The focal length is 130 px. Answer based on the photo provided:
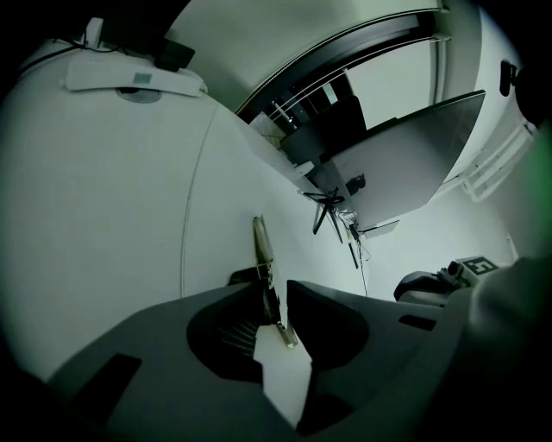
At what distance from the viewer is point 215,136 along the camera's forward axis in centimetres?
16.9

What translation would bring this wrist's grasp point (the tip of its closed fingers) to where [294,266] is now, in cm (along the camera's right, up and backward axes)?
(2.4, -2.5, -9.5)

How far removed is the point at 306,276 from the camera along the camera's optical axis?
0.22 m

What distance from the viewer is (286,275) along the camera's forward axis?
0.595 feet

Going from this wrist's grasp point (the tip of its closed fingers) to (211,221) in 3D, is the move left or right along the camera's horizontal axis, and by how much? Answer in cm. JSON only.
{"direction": "left", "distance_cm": 7.2}

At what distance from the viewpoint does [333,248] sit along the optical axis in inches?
16.22

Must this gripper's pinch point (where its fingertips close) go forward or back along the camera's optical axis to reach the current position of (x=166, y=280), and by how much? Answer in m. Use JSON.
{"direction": "back", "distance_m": 0.035}

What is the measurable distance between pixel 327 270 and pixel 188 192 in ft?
1.09

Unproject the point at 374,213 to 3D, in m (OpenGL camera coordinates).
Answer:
(0.396, 0.020, -0.445)

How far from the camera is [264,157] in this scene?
0.26 meters

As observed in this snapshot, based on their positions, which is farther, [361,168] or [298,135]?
[298,135]

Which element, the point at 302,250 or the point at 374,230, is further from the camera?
the point at 374,230

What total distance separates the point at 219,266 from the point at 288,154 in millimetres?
362

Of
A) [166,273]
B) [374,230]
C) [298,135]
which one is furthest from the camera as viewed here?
[374,230]

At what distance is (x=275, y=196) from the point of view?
0.24m

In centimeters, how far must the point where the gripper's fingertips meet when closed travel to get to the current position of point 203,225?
9.0

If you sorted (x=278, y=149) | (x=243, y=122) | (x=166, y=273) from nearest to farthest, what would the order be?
1. (x=166, y=273)
2. (x=243, y=122)
3. (x=278, y=149)

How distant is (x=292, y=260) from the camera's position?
206 mm

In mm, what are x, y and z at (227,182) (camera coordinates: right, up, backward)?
(-62, 46, -159)

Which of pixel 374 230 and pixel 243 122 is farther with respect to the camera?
pixel 374 230

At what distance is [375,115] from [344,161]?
1.984ft

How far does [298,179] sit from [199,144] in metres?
0.30

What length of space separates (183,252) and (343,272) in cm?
49.8

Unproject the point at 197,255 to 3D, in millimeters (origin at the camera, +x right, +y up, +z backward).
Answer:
(-67, -32, -101)

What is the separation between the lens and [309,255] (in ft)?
0.84

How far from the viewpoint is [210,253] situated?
11.1 cm
